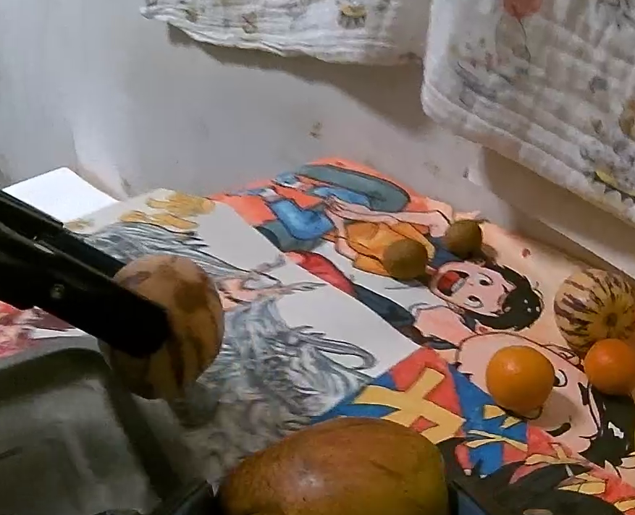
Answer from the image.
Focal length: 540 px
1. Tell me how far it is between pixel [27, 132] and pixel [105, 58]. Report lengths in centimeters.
84.1 centimeters.
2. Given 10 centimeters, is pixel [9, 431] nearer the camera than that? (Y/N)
N.
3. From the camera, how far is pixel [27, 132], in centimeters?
156.7 centimeters.
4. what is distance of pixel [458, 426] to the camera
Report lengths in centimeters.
24.3 centimeters.
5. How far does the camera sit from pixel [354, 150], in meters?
0.517 meters.
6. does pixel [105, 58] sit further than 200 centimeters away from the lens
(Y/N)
N.
